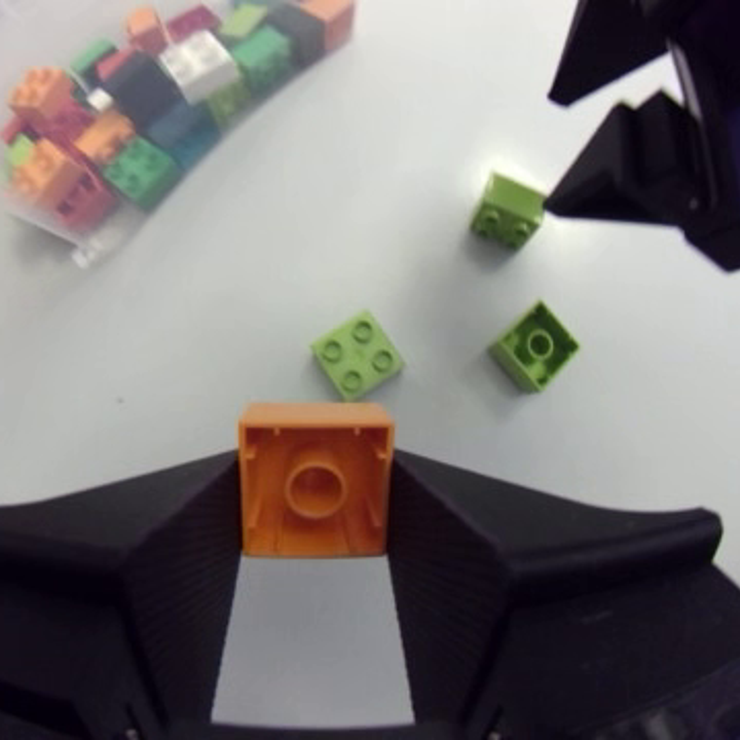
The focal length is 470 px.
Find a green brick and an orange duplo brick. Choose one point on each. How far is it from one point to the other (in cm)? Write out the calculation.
Green brick: at (358, 356), depth ≈ 20.6 cm
Orange duplo brick: at (42, 93), depth ≈ 13.2 cm
Gap across the image ≈ 15.4 cm
Depth gap = 20.6 − 13.2 = 7.4 cm
Distance = √(gap across the image² + depth gap²) = √(15.4² + 7.4²) = 17.1 cm
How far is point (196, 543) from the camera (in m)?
0.067
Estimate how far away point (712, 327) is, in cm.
20.9
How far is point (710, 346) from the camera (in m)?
0.207
